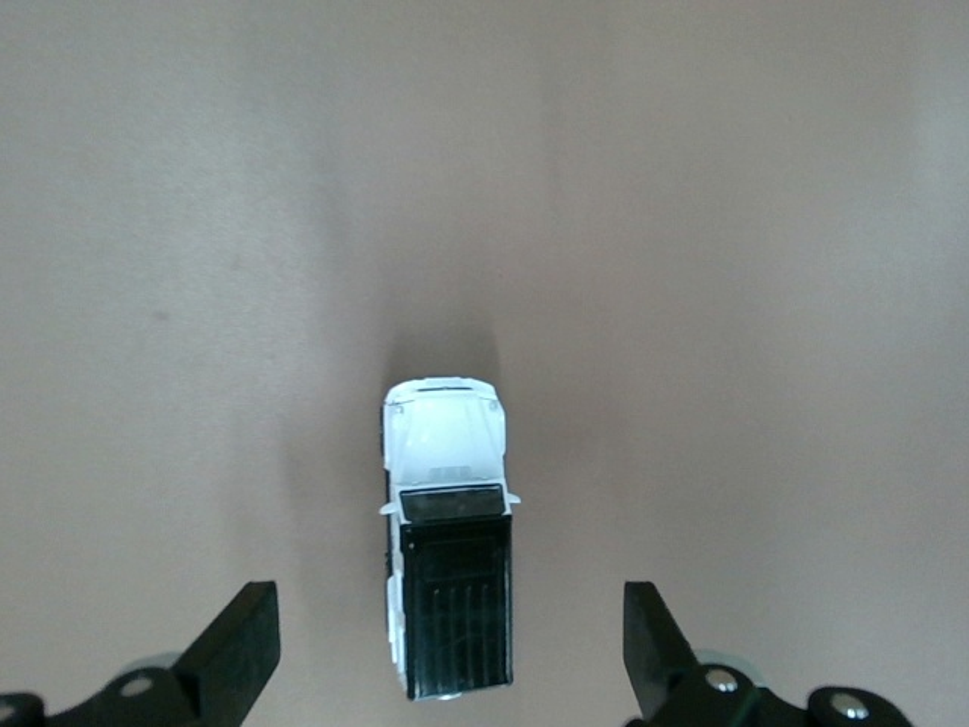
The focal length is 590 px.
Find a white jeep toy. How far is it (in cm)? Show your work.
Position in the image: (448, 499)
Opposite edges: (449, 377), (449, 697)
Apparent size = 697 - 377 = 320 px
Real size ≈ 12.0 cm
Distance = focal length · real size / apparent size = 590 · 12.0 / 320 = 22.1 cm
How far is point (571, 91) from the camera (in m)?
0.264
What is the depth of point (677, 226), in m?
0.281
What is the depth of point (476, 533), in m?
0.215
